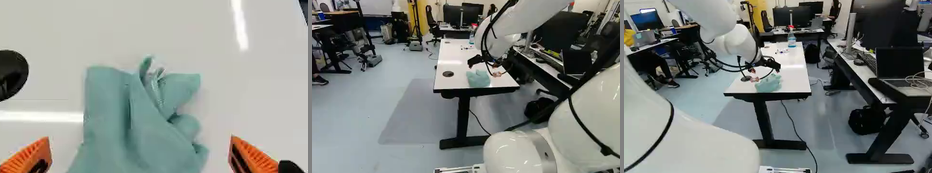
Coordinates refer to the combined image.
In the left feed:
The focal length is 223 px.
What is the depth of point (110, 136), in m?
0.264
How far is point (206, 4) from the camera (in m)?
0.391
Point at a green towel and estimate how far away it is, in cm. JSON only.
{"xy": [138, 145], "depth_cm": 26.1}
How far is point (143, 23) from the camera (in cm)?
37.6
